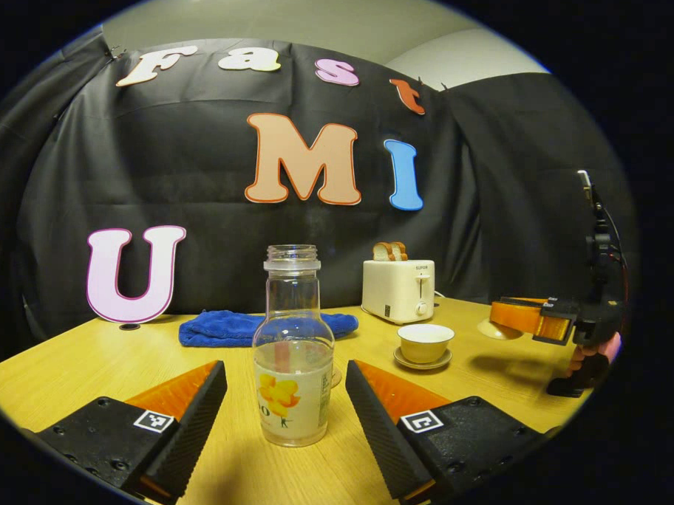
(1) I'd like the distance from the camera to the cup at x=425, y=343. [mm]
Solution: Somewhere near 257 mm.
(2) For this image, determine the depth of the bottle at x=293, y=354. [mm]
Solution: That's 127 mm.
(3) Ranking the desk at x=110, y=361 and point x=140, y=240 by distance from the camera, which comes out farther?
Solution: That would be point x=140, y=240.
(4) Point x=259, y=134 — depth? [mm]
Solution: 563 mm or so.
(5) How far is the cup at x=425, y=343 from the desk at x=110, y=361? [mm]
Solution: Close to 437 mm.
